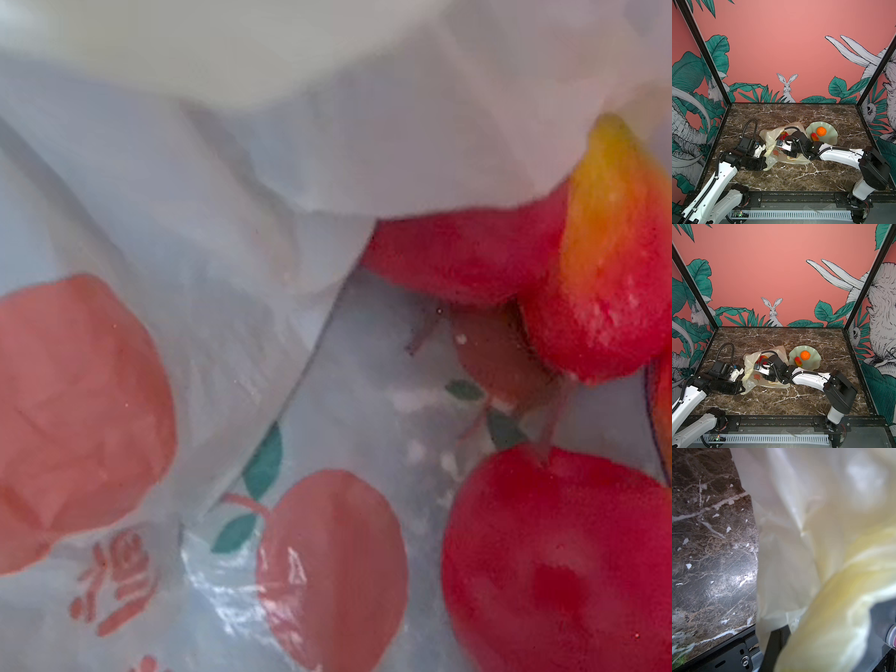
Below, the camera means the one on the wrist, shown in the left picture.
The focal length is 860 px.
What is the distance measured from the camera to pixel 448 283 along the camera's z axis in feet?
0.77

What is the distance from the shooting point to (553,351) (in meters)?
0.24

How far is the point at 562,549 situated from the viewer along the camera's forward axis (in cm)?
20.3

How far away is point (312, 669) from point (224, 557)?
0.03m

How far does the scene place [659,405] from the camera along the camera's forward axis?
25.3 centimetres

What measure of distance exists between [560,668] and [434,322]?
9.0cm

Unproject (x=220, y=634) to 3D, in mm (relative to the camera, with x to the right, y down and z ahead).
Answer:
(-28, 65, 211)

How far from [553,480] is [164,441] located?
95mm

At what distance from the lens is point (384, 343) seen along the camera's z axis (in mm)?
244

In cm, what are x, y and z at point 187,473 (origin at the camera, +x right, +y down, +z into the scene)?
(-3.8, 3.1, 21.7)

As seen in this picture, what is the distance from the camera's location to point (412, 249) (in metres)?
0.23

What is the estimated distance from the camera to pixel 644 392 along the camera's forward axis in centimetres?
26.5

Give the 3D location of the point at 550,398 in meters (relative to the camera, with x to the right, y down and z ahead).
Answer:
(0.062, 0.016, 0.260)

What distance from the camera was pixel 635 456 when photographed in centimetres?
26.4

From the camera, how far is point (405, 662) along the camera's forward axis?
227 mm
